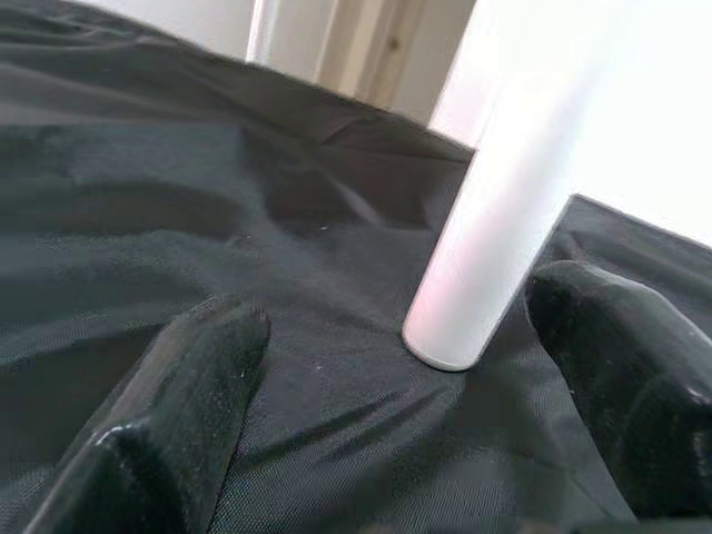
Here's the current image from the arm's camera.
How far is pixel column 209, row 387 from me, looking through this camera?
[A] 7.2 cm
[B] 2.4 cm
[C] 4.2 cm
A
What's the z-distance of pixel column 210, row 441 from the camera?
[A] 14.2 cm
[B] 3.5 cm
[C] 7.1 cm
C
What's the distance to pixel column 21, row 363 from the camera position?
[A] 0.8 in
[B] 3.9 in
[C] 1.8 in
B
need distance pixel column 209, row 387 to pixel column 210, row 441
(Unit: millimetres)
9 mm
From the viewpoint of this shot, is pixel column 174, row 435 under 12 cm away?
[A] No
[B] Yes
B
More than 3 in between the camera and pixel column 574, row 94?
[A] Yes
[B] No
A
